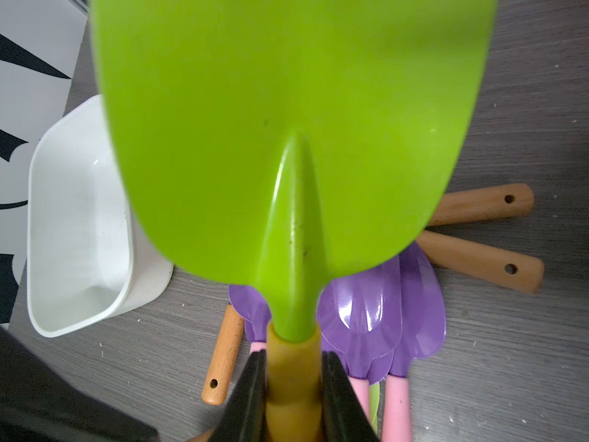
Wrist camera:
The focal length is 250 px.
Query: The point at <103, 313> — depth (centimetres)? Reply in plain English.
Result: The depth of the point at <103, 313> is 24.0cm.
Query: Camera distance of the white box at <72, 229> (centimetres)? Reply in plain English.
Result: The depth of the white box at <72, 229> is 34.5cm.
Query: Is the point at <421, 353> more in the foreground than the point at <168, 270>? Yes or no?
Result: Yes
